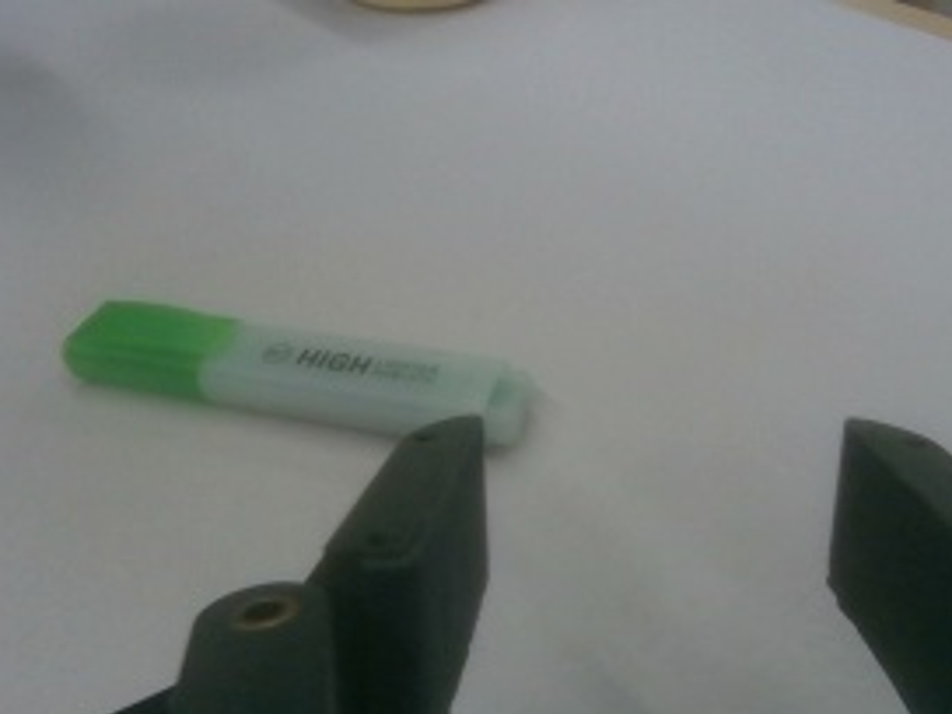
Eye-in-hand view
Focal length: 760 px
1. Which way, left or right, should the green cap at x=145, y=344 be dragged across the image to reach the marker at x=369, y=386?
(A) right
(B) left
A
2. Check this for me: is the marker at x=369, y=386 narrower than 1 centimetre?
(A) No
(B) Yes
A
